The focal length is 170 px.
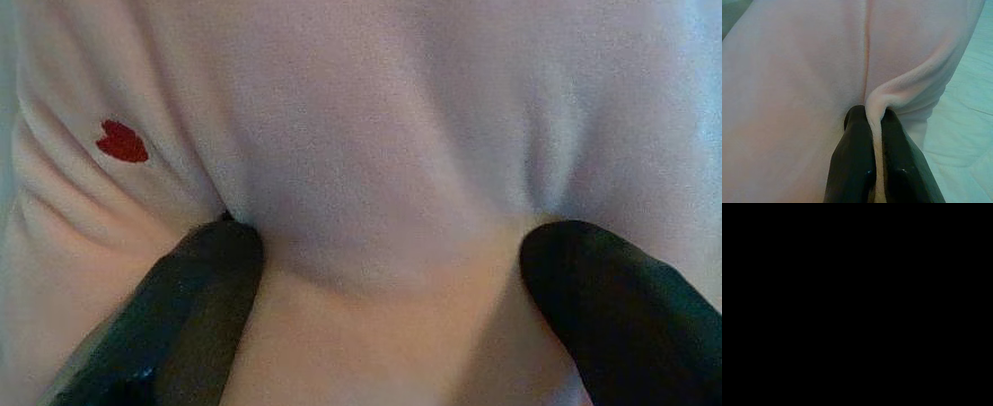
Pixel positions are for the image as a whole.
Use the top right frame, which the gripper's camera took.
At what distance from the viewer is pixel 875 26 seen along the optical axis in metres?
0.09

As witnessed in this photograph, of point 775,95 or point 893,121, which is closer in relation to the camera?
point 893,121

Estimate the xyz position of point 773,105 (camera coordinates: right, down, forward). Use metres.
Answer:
(-0.045, 0.003, 0.093)

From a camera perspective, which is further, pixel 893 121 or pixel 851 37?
pixel 851 37

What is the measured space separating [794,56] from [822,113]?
0.04 metres

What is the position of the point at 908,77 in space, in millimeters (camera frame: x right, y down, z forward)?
(23, -10, 77)

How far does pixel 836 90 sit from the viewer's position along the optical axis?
0.10m

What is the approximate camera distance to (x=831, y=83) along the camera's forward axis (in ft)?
0.32

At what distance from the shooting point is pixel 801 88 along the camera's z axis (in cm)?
9.5

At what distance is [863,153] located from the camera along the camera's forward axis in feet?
0.20

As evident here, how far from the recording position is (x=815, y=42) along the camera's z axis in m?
0.10

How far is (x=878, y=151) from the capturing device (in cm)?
6.5

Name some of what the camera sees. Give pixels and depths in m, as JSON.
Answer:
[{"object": "pillow", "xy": [876, 102], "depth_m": 0.074}]

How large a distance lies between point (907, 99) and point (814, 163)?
2.25 inches

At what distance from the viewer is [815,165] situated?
8.8 centimetres

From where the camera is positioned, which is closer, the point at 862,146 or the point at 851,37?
the point at 862,146

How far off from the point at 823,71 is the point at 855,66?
18mm

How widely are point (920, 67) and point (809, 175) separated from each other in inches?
2.98
